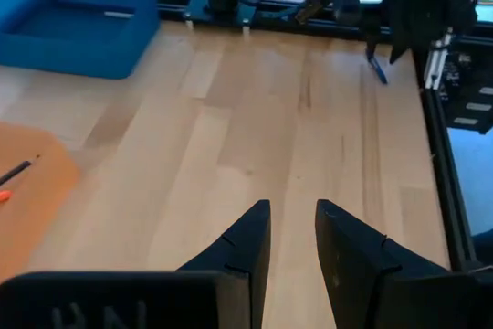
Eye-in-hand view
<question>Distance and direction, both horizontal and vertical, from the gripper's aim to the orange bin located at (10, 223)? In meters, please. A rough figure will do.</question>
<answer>left by 0.27 metres, then down by 0.10 metres</answer>
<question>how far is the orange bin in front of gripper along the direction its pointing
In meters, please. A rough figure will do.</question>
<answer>0.16 metres</answer>
